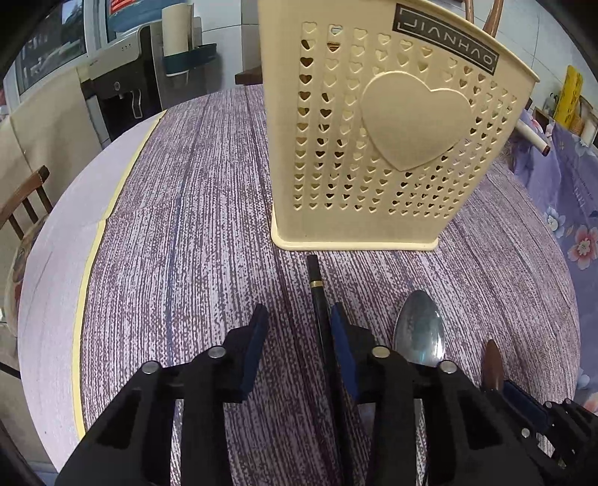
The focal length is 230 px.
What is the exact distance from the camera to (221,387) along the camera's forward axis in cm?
6.3

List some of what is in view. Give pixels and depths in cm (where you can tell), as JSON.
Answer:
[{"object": "wooden chair", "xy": [26, 202]}, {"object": "black chopstick", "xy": [318, 299], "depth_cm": 13.4}, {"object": "metal spoon", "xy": [420, 329], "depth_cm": 10.7}, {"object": "cream utensil holder", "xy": [373, 149], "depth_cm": 9.4}]

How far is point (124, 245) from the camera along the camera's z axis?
0.500 ft

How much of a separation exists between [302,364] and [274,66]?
139 millimetres

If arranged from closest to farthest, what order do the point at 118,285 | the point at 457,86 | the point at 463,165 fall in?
1. the point at 457,86
2. the point at 463,165
3. the point at 118,285

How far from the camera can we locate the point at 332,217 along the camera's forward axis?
13.6 cm

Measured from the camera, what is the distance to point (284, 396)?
103 mm

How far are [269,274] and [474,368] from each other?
0.158m

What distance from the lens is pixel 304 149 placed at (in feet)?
0.315

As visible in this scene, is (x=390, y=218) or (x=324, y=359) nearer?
(x=324, y=359)

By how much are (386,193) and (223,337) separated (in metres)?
0.123

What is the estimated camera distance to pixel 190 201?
18.1 cm

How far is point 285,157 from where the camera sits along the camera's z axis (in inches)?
3.93

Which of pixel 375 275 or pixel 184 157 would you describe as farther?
pixel 184 157

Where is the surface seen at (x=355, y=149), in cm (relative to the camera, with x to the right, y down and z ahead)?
(2.5, -4.6, 9.5)

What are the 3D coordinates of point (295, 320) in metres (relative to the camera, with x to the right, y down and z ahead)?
(-0.002, 0.040, 0.129)

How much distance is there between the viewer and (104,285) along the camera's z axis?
0.129m

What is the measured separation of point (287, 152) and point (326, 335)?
0.098 m
